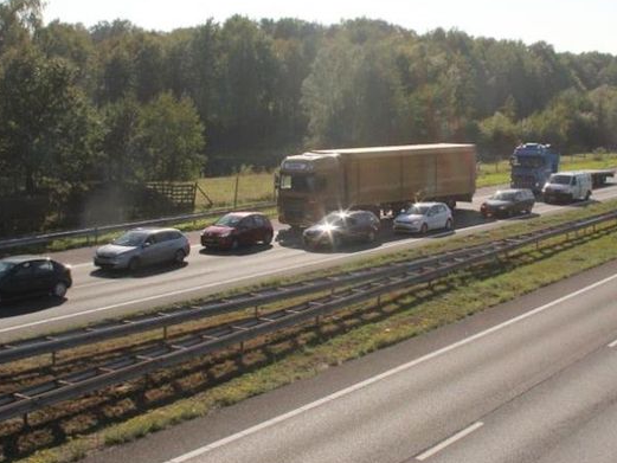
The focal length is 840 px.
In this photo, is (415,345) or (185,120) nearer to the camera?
(415,345)

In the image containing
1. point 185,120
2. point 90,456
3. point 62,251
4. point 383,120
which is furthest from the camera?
point 383,120

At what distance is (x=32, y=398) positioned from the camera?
14228 millimetres

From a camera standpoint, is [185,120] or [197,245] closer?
[197,245]

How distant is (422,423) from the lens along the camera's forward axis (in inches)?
586

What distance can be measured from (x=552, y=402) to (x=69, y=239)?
2640cm

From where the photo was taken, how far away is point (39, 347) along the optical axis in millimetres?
16100

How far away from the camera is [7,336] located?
72.0 feet

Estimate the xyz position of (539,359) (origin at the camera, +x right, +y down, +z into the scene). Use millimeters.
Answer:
(5240, 2898, 18865)

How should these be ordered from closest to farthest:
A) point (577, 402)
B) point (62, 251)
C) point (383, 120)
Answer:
point (577, 402), point (62, 251), point (383, 120)

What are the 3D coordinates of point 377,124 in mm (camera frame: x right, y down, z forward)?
(5938, -9176, 71715)

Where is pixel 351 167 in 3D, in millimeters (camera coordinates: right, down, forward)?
(2042, -3038, 39675)

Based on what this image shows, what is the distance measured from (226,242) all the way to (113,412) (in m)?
20.2

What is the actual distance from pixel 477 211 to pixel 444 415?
34.6 meters

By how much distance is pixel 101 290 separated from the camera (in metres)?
28.1

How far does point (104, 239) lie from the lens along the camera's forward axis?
3819 cm

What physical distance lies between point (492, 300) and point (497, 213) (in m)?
20.7

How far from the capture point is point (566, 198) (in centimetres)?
5126

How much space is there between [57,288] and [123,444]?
1407 centimetres

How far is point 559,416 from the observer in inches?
600

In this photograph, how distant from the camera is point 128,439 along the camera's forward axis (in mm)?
14123

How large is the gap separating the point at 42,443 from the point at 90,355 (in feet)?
15.5
